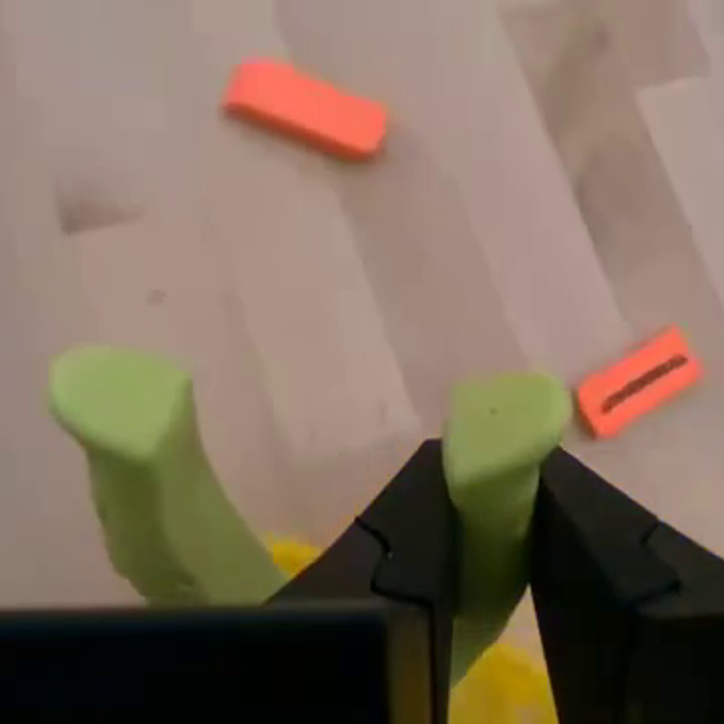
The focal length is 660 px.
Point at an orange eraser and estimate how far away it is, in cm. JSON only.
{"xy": [276, 97], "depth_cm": 23.6}
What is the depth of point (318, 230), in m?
0.24
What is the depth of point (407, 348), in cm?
23.6
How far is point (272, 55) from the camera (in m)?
0.25
